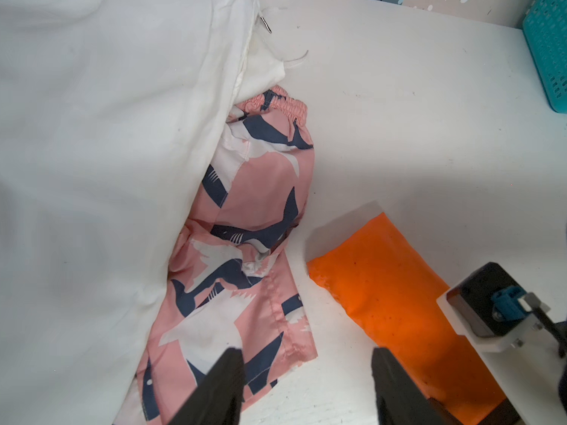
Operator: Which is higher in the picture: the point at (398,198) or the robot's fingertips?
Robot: The point at (398,198)
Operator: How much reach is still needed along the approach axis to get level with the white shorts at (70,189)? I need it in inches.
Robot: 5.0in
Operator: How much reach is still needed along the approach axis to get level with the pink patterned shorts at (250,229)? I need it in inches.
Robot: 5.8in
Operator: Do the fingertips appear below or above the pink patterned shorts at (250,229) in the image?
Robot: Below
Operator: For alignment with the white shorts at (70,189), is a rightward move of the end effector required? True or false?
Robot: False
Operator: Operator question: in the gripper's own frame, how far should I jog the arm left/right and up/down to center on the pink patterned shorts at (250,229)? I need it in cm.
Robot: Left 5.7cm, down 3.1cm
